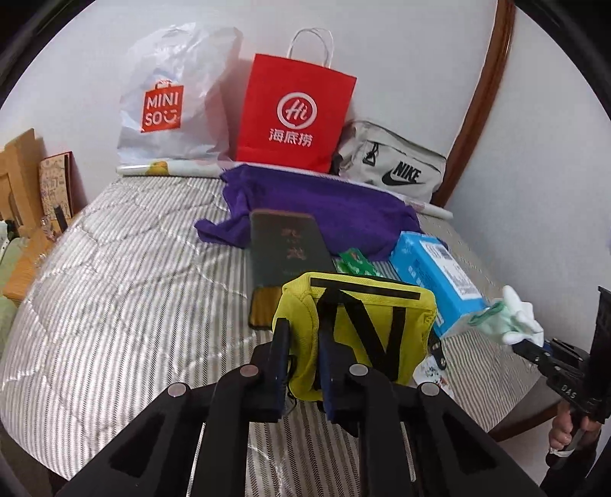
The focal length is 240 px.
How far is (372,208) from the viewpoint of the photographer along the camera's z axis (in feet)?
1.603

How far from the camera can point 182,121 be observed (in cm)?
33.5

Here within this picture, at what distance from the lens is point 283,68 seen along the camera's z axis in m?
0.350

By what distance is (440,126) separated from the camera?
23.11 inches

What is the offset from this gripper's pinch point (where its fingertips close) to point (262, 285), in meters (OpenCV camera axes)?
(-0.030, -0.021, 0.050)

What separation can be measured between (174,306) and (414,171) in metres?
0.619

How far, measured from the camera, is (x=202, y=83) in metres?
0.306

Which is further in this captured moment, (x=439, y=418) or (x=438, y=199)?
(x=438, y=199)

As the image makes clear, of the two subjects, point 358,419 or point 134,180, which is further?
point 134,180

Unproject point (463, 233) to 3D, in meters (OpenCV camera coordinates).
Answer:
(0.579, -0.122, 0.692)

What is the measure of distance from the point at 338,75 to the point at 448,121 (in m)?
0.473

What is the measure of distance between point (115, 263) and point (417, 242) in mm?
410

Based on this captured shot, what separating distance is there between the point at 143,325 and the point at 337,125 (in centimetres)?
52.5

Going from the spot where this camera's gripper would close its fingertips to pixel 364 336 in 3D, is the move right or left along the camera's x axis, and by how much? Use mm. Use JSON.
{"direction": "right", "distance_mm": 33}

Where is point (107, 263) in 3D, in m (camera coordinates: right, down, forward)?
(-0.242, -0.004, 0.218)

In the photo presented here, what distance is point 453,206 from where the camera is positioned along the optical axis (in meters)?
0.726

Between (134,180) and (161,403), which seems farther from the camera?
(134,180)

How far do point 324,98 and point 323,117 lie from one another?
0.045 meters

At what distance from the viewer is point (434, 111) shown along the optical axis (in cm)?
54.5

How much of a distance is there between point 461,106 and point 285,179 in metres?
0.703

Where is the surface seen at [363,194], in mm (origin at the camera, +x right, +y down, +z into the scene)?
(139, -162, 497)

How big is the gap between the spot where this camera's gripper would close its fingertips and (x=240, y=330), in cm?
10.5

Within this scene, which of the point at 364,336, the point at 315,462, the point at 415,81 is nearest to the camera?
the point at 364,336

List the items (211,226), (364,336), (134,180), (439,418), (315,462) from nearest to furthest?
(439,418), (364,336), (315,462), (211,226), (134,180)

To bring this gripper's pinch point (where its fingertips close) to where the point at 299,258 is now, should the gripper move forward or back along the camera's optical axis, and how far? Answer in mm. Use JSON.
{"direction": "forward", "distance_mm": 81}

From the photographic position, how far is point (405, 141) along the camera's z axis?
0.513m

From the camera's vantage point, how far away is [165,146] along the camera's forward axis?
0.360 m
